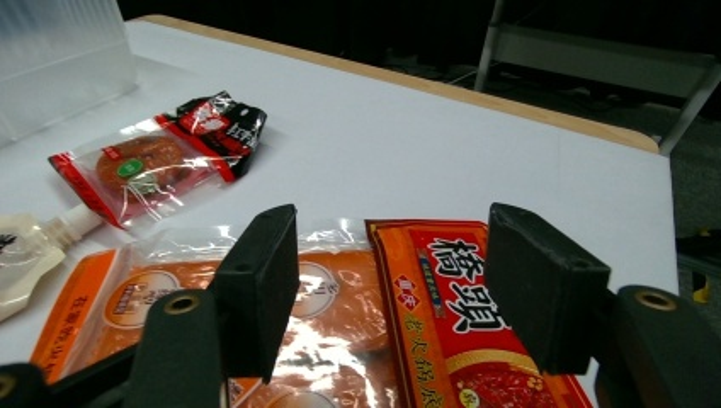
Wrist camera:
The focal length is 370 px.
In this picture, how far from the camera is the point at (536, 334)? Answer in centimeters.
7.8
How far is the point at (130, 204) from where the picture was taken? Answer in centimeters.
25.2
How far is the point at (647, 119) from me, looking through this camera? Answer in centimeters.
168.1
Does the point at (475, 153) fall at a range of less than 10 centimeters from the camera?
No
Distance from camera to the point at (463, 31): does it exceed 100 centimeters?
Yes
